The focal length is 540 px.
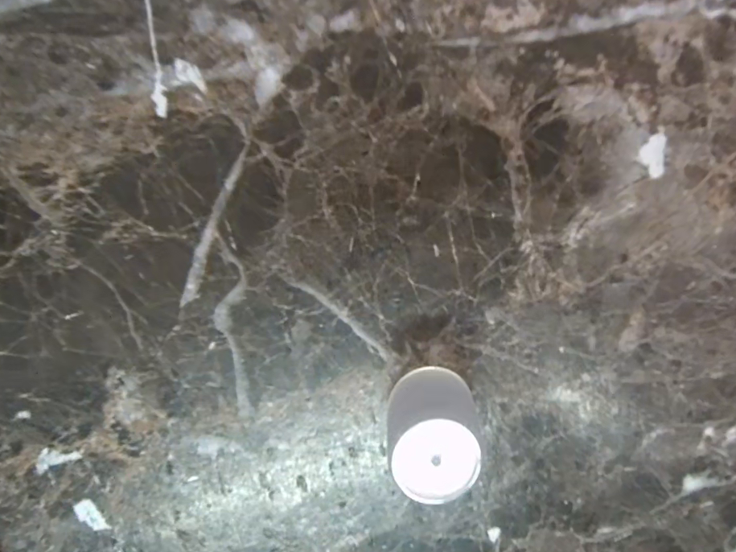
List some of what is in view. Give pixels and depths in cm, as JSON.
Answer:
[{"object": "small translucent cap", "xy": [433, 437], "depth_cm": 13.6}]

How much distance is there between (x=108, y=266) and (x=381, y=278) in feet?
0.235

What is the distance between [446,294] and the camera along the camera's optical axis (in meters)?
0.150

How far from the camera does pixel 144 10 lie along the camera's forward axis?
13.5cm

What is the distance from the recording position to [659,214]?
140 mm

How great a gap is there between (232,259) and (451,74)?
2.89 inches

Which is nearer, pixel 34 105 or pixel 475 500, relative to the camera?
pixel 34 105

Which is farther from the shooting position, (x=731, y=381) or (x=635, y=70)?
(x=731, y=381)

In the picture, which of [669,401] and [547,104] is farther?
[669,401]

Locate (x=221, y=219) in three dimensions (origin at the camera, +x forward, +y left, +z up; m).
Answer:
(0.148, 0.037, 0.014)

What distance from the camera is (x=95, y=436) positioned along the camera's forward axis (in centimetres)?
16.8

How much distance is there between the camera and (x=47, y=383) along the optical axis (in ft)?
0.537

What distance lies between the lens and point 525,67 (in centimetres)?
13.3

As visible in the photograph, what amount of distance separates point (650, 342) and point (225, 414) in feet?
0.410

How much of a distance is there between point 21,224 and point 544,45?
0.460 ft

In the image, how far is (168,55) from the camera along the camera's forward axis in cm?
13.8

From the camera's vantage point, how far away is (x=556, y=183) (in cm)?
14.0

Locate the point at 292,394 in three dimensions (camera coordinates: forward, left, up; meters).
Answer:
(0.161, 0.020, -0.032)
